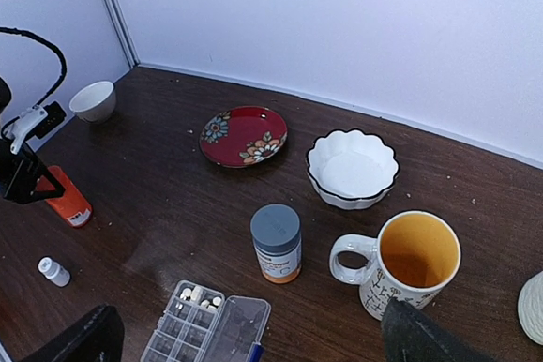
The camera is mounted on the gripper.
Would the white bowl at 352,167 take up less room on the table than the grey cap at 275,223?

No

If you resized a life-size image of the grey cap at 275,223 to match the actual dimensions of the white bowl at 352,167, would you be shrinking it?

No

